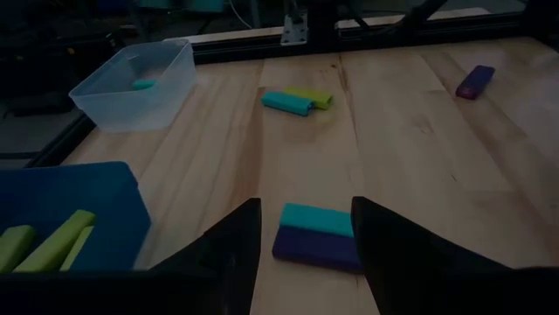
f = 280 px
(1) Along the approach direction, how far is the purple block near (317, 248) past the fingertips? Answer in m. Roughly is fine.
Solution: 0.09 metres
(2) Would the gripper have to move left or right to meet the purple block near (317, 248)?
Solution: right
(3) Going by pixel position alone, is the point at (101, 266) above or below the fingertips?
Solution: below
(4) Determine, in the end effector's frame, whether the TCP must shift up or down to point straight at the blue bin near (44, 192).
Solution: down
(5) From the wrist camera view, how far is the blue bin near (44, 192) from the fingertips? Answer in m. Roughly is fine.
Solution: 0.30 metres
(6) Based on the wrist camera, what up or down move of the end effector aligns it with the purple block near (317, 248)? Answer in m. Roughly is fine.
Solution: 0.09 metres down
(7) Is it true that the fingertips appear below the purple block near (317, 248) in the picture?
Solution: no
